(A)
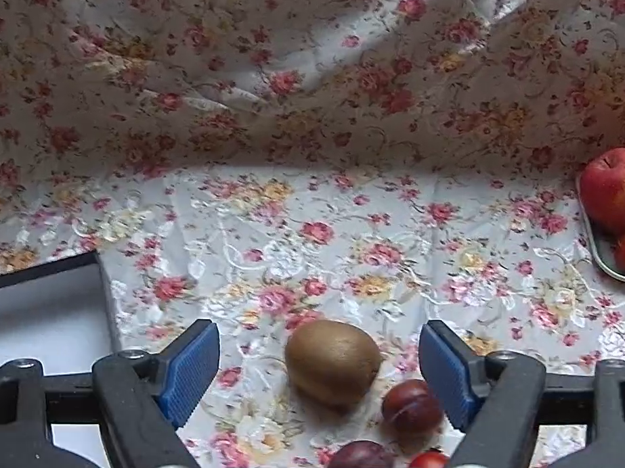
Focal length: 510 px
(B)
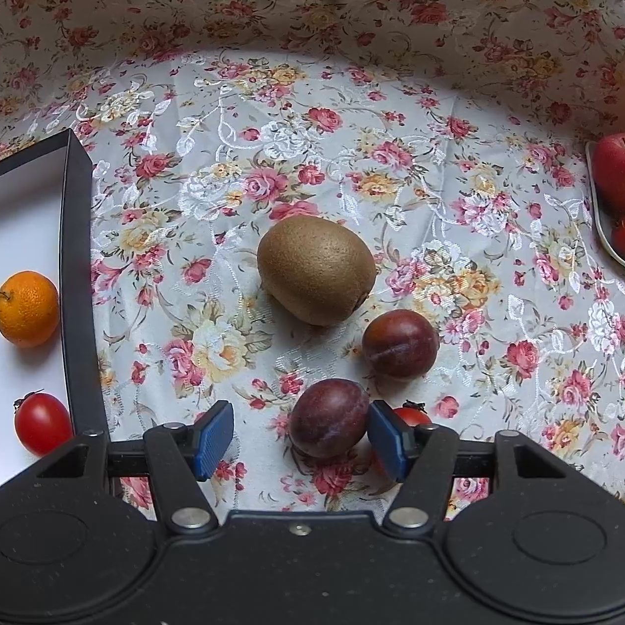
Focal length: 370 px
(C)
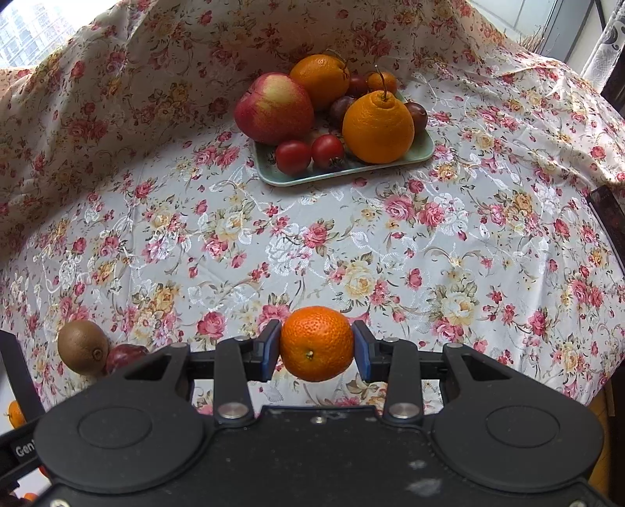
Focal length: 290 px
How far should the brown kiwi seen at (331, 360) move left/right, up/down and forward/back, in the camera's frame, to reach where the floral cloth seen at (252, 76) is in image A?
left: 2.7 inches / up: 8.0 inches / forward: 6.5 inches
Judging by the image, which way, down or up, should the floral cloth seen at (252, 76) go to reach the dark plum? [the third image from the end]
down
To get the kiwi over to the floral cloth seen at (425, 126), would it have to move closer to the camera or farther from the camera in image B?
farther
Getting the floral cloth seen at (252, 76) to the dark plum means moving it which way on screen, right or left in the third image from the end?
right
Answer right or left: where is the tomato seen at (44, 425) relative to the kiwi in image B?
left
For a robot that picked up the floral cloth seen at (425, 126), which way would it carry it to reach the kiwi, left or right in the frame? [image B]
left
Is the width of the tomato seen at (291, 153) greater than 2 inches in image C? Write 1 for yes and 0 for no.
0
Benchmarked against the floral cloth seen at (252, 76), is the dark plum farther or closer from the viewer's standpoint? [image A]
closer
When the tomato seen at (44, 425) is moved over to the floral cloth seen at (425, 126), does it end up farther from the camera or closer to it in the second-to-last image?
farther
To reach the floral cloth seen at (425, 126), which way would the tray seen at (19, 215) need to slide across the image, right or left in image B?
right
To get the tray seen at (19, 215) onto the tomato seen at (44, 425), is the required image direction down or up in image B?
down
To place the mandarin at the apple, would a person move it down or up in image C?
up
